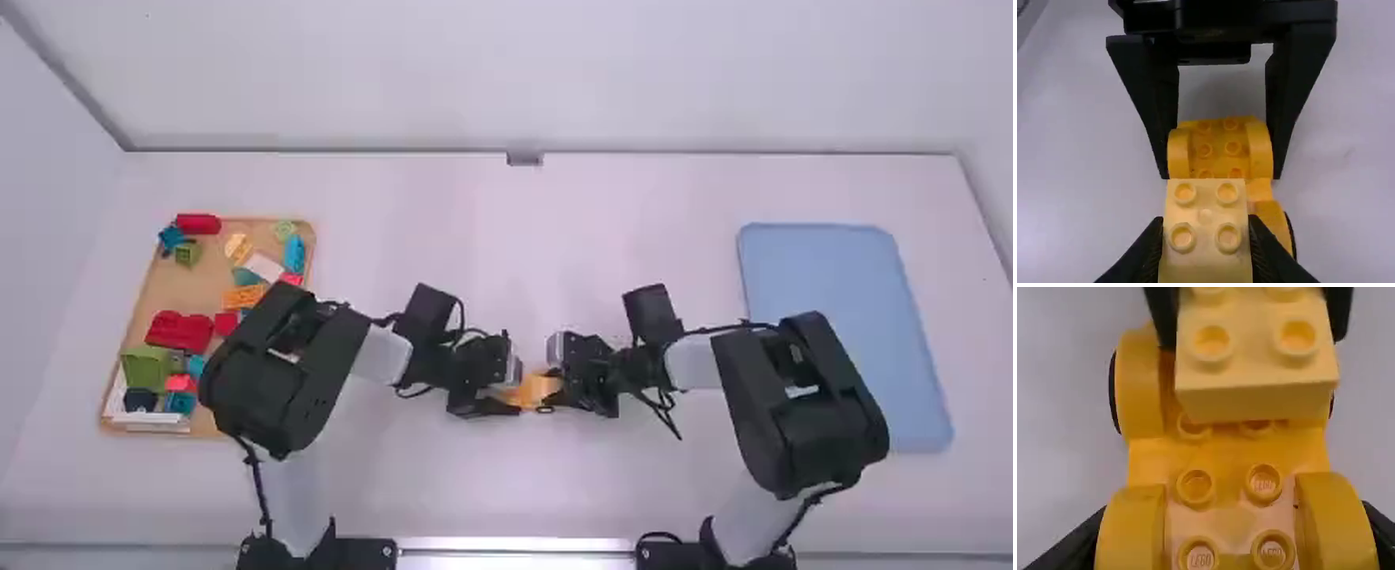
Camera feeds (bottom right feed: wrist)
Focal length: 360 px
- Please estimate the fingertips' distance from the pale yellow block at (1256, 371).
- Roughly 46 millimetres
